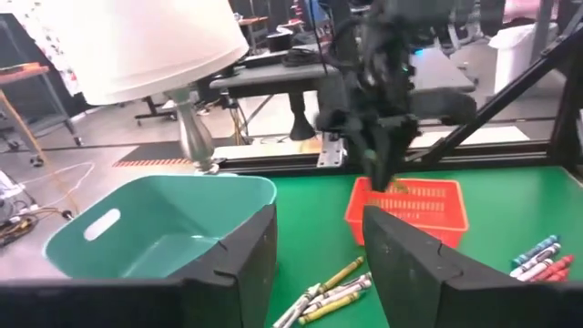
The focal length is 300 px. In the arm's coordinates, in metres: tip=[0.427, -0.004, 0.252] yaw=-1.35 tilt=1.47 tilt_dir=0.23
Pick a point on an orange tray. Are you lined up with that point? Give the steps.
Orange tray: at (411, 205)
Where the gripper would land if lowered vertically: below the picture
Gap right in the picture ≈ 0.148 m
Gap up in the picture ≈ 0.310 m
Picture right, in the arm's axes = (cos(yaw), sin(yaw)) = (cos(-1.35), sin(-1.35)) = (0.219, -0.976)
Picture up, in the arm's axes = (-sin(yaw), cos(yaw)) = (0.976, 0.219)
Move = gap right · picture right + gap up · picture up = 0.148 · (0.219, -0.976) + 0.310 · (0.976, 0.219) = (0.335, -0.077) m
Goal = tip + move = (0.427, -0.004) + (0.335, -0.077) = (0.762, -0.081) m
Distance to move = √(0.335² + (-0.077)²) = 0.344 m
Lined up (within 0.02 m)? 0.344 ≥ 0.02, so no
